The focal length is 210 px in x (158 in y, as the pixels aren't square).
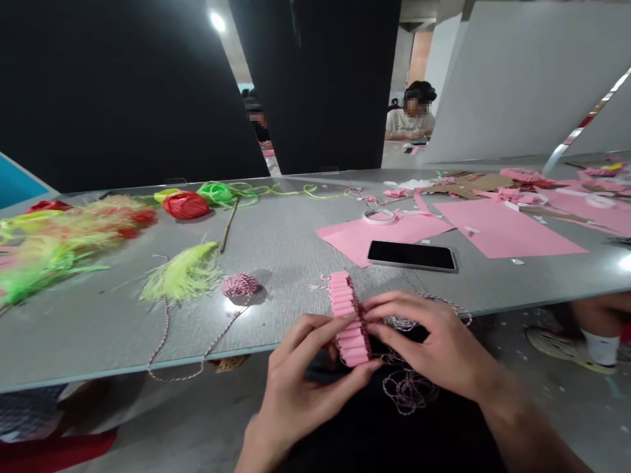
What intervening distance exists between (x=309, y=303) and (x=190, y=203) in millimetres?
543

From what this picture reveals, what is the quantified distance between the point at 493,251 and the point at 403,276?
222 mm

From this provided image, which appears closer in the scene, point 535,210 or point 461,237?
point 461,237

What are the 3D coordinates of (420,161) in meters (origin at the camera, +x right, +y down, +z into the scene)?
(0.596, -0.559, 1.086)

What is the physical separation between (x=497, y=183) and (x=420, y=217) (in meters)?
0.422

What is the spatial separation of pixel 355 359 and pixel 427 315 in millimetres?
89

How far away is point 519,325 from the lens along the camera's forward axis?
3.203ft

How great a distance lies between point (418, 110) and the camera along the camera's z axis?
1538mm

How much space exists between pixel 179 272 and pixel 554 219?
912mm

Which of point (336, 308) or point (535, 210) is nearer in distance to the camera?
point (336, 308)

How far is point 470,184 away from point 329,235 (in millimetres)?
621

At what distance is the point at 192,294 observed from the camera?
40.3 centimetres

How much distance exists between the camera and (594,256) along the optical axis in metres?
0.347

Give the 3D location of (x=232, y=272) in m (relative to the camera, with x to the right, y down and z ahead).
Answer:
(-0.162, 0.096, 0.443)

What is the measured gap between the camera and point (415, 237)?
45.6 cm

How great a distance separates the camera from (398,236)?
0.464 meters

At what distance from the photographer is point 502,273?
340 millimetres

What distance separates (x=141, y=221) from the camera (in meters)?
0.677

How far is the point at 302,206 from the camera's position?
675 millimetres

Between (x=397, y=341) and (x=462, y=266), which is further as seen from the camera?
(x=462, y=266)

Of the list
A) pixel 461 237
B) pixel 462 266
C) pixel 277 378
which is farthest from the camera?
pixel 461 237

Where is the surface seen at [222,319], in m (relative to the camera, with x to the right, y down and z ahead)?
(-0.141, 0.171, 0.348)

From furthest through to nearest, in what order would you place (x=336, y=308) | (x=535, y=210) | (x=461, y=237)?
(x=535, y=210)
(x=461, y=237)
(x=336, y=308)
